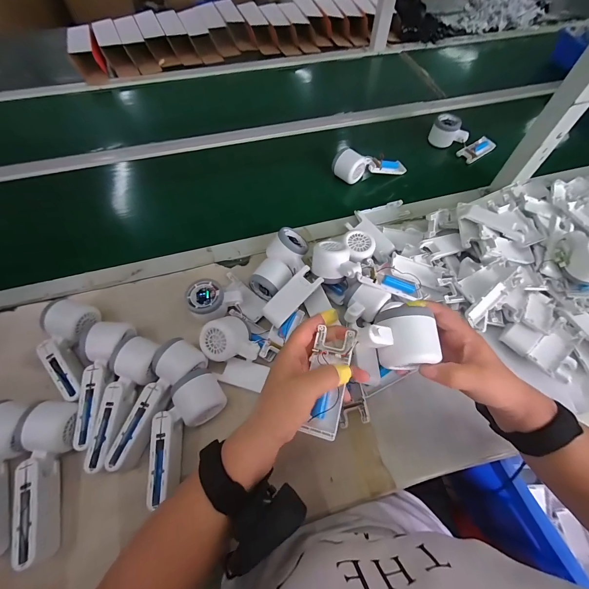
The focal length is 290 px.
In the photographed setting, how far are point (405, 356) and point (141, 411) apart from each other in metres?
0.328

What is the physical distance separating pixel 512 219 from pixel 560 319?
0.580ft

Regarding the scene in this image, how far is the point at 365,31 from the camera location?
0.890 m

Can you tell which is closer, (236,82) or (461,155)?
(461,155)

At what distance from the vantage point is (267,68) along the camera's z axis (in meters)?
0.898

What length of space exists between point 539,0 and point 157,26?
1.267 metres

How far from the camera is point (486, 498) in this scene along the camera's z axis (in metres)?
0.523

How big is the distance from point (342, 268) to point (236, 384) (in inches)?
9.15

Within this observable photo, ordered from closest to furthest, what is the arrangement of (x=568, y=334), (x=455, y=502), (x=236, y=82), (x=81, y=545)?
(x=81, y=545) < (x=568, y=334) < (x=455, y=502) < (x=236, y=82)

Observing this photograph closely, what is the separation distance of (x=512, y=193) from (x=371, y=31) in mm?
709

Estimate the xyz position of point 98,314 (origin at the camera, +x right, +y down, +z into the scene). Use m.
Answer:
(-0.305, 0.031, 0.455)

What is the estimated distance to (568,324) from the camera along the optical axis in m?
0.452

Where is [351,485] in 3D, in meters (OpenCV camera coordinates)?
(0.072, 0.242, 0.371)

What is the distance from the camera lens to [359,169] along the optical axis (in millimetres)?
609

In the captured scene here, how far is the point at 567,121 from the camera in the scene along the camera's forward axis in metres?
0.473

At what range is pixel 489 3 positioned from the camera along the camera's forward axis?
0.953 metres

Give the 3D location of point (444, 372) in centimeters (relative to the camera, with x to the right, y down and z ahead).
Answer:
(14.0, 7.3, 27.3)

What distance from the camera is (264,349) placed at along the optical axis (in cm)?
41.2

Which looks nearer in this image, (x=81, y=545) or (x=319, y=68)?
(x=81, y=545)

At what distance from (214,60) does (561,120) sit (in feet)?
2.873

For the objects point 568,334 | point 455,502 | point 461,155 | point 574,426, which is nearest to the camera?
point 574,426

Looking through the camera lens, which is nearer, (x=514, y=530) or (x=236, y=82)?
(x=514, y=530)

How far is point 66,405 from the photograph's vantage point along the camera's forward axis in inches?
15.27
